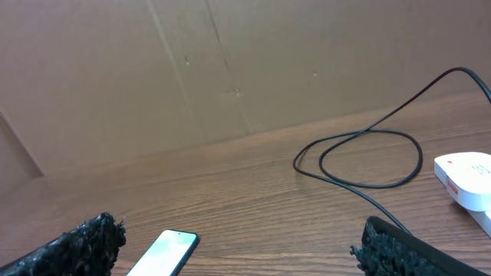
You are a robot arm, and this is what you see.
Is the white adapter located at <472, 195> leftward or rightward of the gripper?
right
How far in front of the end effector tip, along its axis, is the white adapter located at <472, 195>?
roughly 12.8 cm
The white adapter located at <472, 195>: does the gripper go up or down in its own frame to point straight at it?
down
